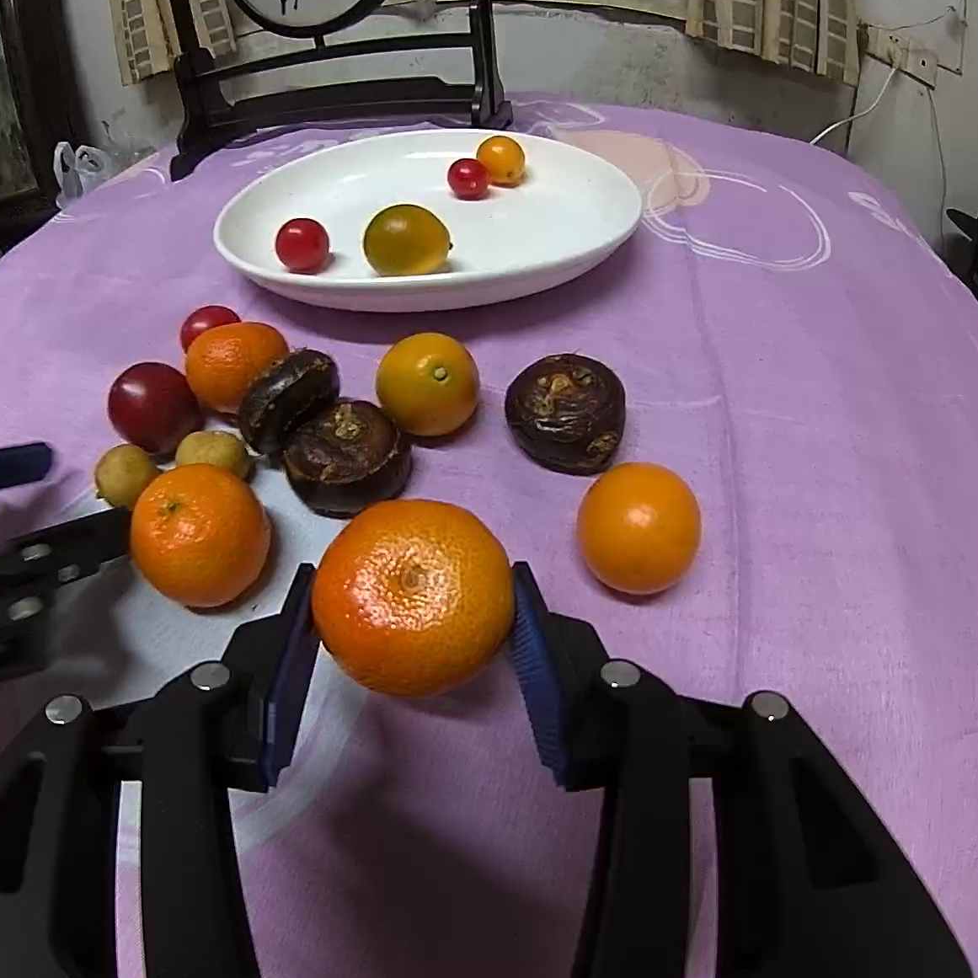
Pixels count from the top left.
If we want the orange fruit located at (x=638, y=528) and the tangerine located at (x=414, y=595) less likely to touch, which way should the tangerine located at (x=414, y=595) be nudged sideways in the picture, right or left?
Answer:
left
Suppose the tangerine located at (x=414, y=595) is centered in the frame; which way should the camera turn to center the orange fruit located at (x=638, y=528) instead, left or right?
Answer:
right
